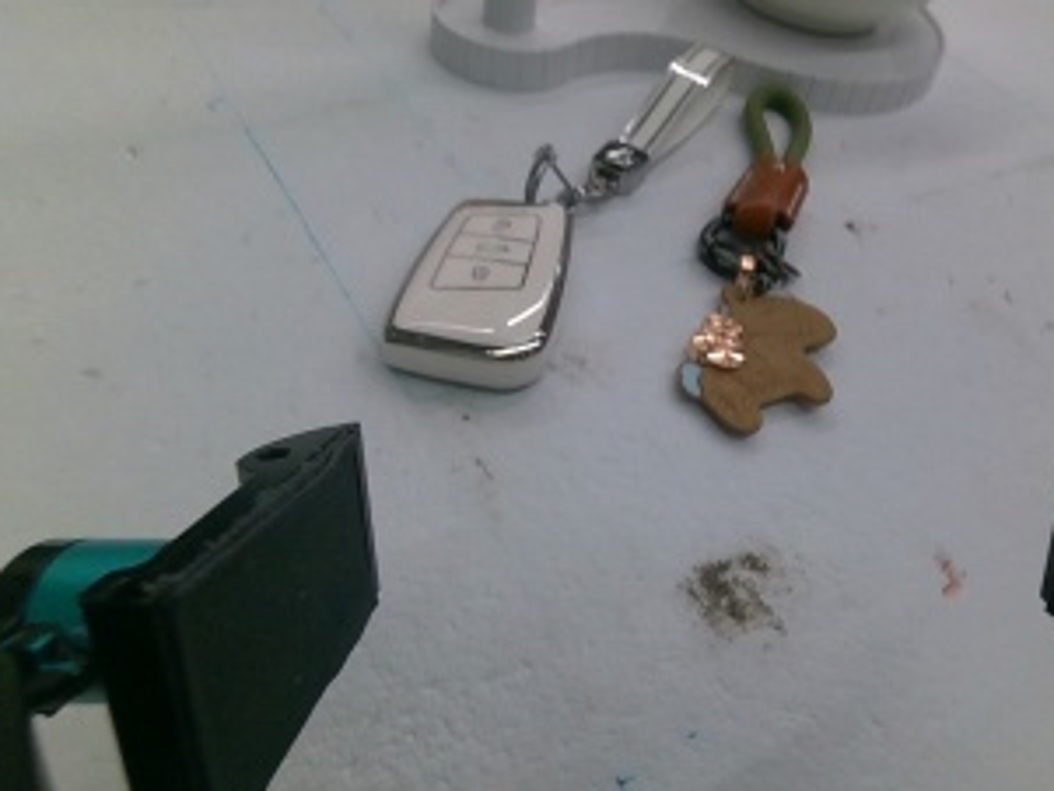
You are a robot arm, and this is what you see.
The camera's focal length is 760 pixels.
- distance camera to the white car key fob at (470, 320): 0.184m
- depth of the brown bear-shaped charm at (775, 376): 0.208m
- the white car key fob at (470, 320) width estimate: 0.038m
